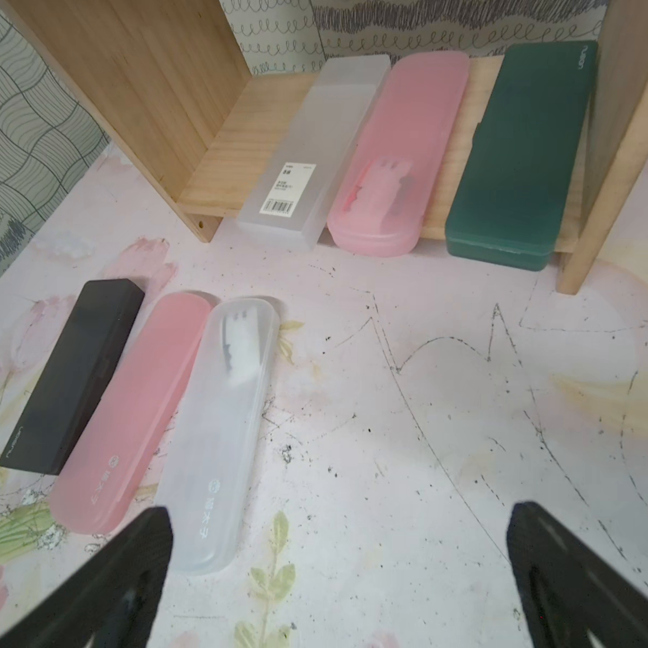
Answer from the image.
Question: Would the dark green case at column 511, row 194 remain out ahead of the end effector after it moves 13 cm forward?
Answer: yes

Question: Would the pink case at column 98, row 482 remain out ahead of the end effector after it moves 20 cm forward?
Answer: no

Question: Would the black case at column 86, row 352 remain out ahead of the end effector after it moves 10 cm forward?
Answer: yes

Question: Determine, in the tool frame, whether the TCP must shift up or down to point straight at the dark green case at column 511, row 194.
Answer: up

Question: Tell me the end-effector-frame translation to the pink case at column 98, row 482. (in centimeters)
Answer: left 20.7 cm / down 17.2 cm / forward 15.7 cm

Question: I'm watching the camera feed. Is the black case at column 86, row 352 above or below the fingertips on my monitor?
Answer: above

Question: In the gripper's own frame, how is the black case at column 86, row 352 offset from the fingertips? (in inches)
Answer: left 10.4 in / down 4.5 in / forward 10.2 in

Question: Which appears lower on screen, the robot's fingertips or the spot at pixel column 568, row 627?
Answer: the spot at pixel column 568, row 627

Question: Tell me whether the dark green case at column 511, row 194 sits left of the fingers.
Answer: no

